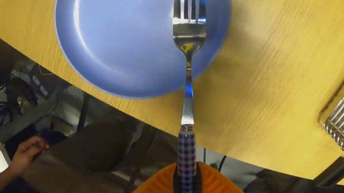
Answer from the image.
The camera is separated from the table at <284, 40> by 0.198 metres.
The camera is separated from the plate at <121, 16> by 0.218 metres.
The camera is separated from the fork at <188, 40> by 0.160 metres.
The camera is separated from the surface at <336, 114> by 0.201 metres.
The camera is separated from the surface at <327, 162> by 0.255 metres.
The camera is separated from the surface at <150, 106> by 0.263 metres.
